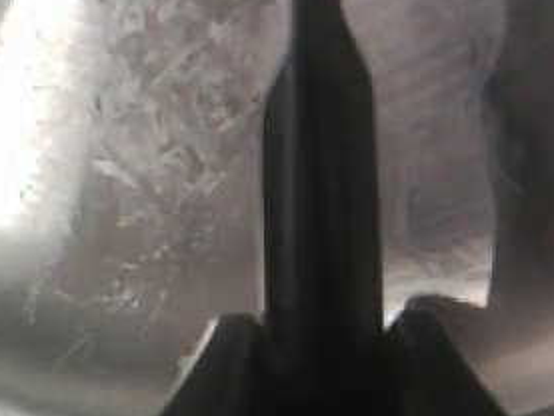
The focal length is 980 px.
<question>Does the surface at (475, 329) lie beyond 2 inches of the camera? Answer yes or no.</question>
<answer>yes</answer>
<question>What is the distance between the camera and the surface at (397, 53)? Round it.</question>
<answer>5 inches</answer>
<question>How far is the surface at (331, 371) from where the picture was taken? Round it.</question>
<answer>4 inches</answer>
